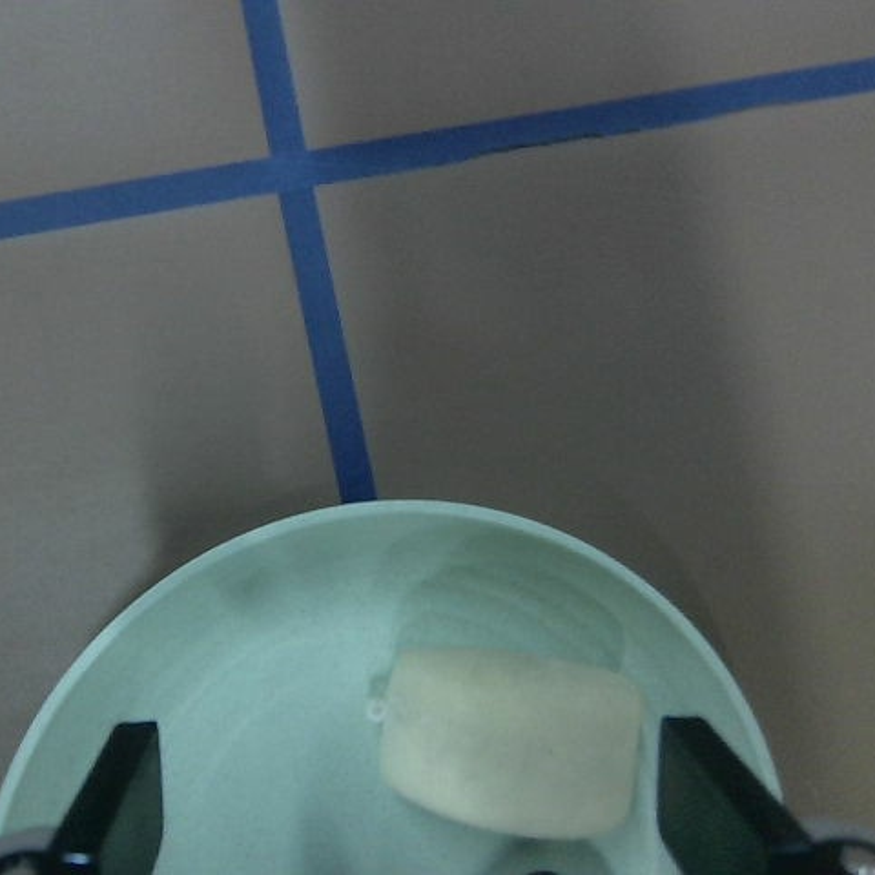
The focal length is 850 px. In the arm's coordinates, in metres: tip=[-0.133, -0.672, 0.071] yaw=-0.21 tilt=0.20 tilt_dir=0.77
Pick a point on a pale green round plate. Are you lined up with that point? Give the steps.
Pale green round plate: at (257, 651)
Spot straight below the gripper: (360, 668)
Offset right in the image: about -0.028 m
Offset up in the image: about 0.006 m
Image right, in the arm's axes = (cos(yaw), sin(yaw)) = (cos(-0.21), sin(-0.21)) = (0.978, -0.208)
Image up, in the arm's axes = (-sin(yaw), cos(yaw)) = (0.208, 0.978)
Move = offset right * image right + offset up * image up = -0.028 * (0.978, -0.208) + 0.006 * (0.208, 0.978) = (-0.026, 0.012) m
Goal = tip + move = (-0.133, -0.672) + (-0.026, 0.012) = (-0.159, -0.660) m
Length of the move = sqrt((-0.026)^2 + 0.012^2) = 0.029 m
Lined up (within 0.02 m)? 0.029 >= 0.02, so no
